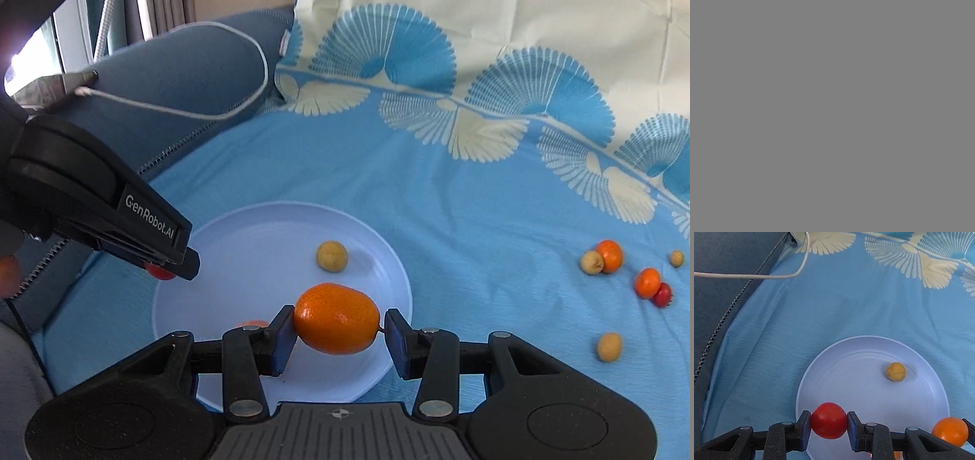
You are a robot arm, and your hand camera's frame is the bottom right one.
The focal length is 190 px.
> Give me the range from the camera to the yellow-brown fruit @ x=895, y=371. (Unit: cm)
Its depth is about 23.8 cm.
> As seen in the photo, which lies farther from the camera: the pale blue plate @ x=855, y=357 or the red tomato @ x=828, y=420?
The pale blue plate is the farther one.
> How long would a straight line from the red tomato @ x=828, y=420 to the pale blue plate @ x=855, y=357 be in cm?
Estimated: 13.2 cm.
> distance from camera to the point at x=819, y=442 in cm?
The camera is 18.7 cm from the point at x=819, y=442.
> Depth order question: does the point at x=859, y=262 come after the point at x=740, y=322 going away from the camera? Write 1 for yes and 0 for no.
1
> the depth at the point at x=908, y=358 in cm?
Somewhere near 25.6 cm.
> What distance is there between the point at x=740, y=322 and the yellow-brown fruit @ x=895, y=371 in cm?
Estimated: 23.9 cm.
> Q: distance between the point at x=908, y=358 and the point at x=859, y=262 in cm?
approx 25.6 cm
